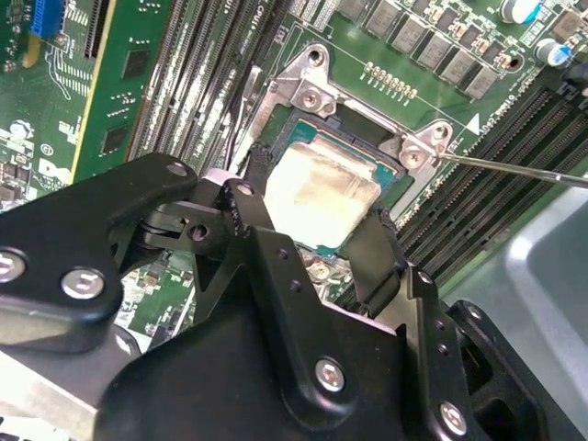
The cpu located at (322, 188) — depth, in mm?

149 millimetres

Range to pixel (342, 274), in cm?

18.1 centimetres

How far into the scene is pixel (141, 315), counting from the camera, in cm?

21.4 centimetres

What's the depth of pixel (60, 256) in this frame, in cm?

6.1 centimetres

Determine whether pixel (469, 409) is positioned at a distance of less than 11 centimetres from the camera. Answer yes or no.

yes

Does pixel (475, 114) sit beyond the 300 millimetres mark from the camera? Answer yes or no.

no

